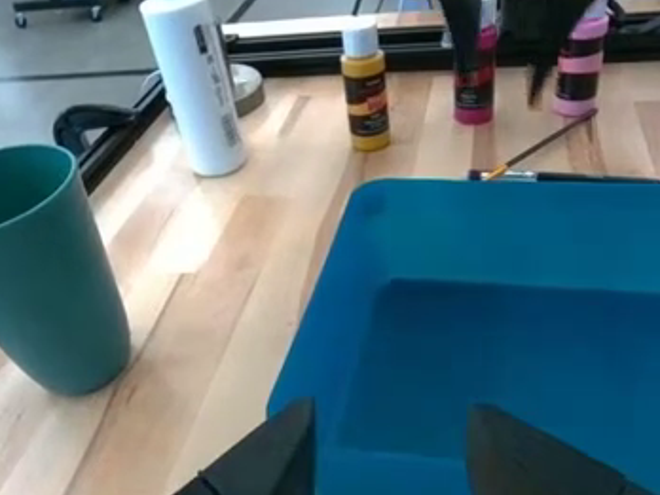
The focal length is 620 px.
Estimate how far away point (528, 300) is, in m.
0.36
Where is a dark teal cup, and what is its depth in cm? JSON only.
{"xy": [50, 291], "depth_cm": 30.4}
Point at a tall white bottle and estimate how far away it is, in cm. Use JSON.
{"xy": [181, 25], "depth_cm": 43.3}
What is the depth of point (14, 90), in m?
3.11
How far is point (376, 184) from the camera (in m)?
0.35
